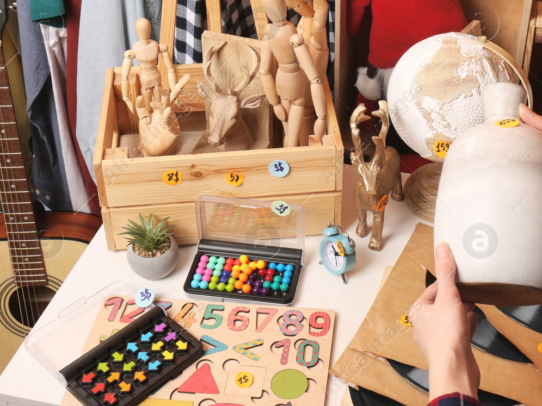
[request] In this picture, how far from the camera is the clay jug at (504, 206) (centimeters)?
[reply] That's 106.4 centimeters.
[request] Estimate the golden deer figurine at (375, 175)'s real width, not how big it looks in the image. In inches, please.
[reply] Roughly 2.9 inches.
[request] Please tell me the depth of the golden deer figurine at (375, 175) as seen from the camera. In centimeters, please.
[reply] Close to 139.9 centimeters.
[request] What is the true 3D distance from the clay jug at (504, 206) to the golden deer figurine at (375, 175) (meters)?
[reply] Roughly 0.375 meters.
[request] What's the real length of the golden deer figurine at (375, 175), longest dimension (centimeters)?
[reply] It's about 25.9 centimeters long.
